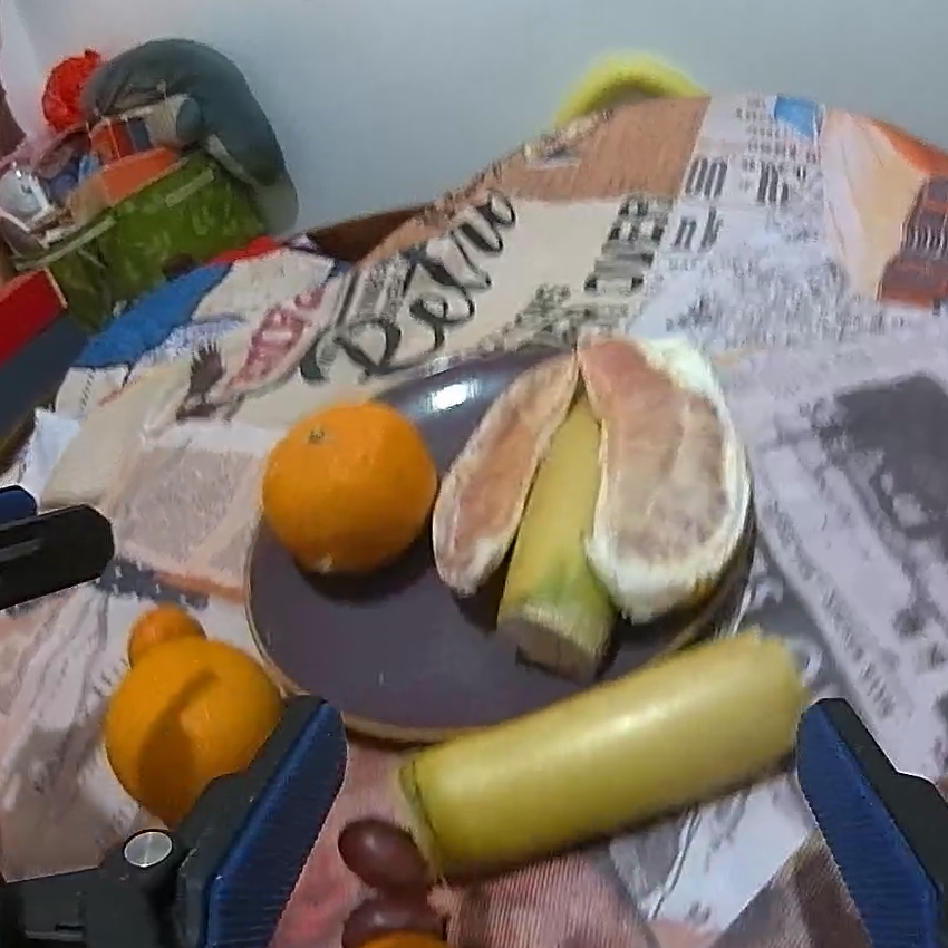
Q: To get the large orange at (354, 476) sliding away from the peeled pomelo wedge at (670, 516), which side of it do I hit, right or left, camera view?
A: Right
Q: Of the large orange at (354, 476) or the peeled pomelo wedge, which one would someone be wrong to call the one on the left in this photo?
A: The peeled pomelo wedge
